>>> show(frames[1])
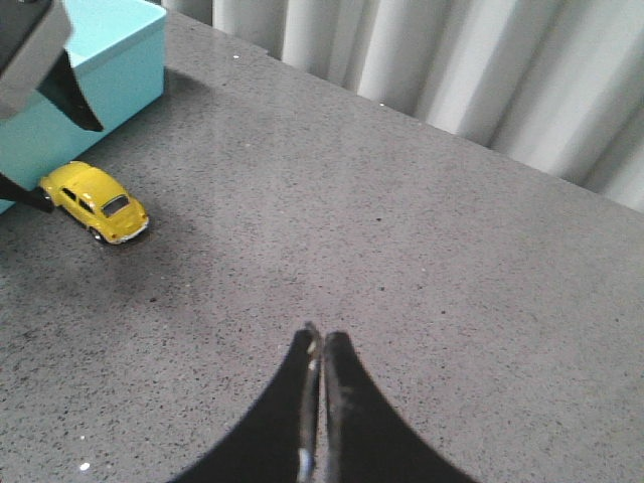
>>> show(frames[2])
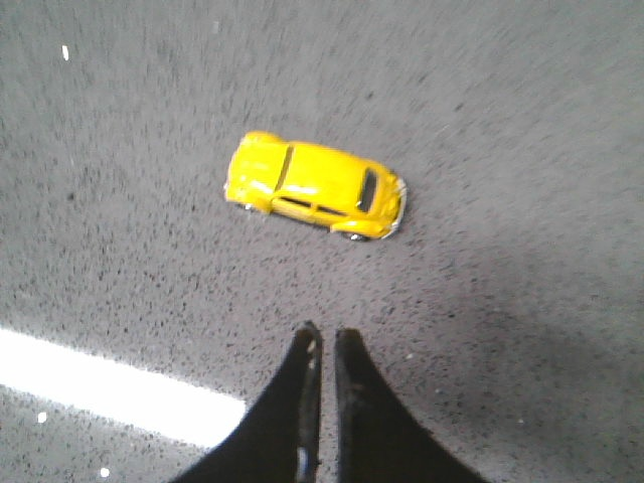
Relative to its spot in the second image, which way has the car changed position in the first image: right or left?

left

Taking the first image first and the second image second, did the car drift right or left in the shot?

right

